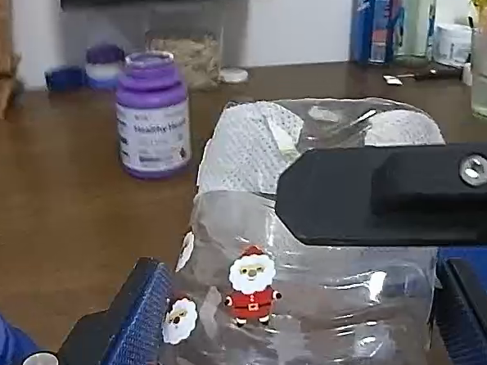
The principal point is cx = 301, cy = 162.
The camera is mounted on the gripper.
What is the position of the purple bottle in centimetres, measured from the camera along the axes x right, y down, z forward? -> (-12.0, -0.7, 40.1)
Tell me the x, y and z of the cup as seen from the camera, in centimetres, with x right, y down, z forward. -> (-0.1, 4.0, 8.7)
